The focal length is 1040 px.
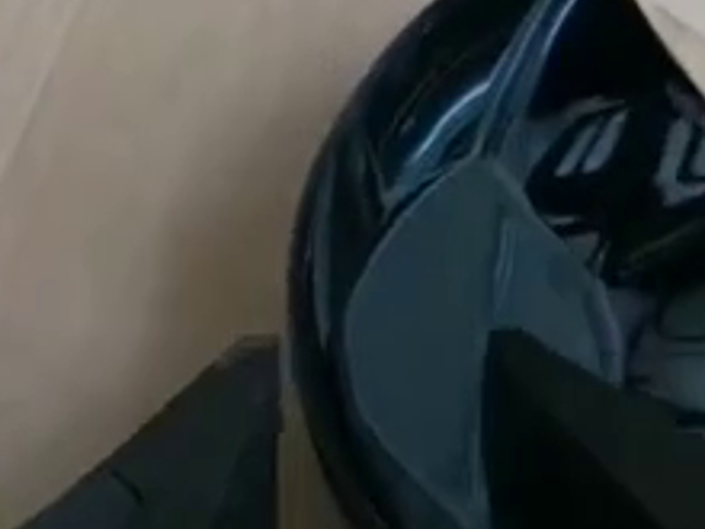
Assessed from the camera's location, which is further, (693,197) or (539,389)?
(693,197)

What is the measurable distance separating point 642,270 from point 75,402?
70 mm

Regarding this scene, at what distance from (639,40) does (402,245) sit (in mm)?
48

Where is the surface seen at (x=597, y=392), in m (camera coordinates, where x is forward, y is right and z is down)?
(0.091, 0.021, 0.011)

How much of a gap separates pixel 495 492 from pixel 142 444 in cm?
3.8

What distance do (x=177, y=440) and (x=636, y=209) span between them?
0.249 feet

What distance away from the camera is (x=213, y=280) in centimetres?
12.6

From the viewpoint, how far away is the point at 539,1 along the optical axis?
0.418ft

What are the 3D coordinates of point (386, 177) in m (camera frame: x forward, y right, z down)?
(0.113, 0.003, -0.010)

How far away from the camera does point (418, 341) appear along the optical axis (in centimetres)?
11.1

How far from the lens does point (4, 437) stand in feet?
0.351

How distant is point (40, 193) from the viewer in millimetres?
116

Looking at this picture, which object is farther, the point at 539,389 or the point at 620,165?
the point at 620,165

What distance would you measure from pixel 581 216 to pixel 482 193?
0.052 ft

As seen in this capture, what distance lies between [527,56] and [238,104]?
3.7 cm

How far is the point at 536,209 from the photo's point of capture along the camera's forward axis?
125 mm

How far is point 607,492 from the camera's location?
0.075 metres

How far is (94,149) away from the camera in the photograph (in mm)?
121

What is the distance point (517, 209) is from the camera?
12.3 centimetres

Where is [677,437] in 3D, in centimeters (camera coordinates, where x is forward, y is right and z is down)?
(8.2, 2.5, 1.3)
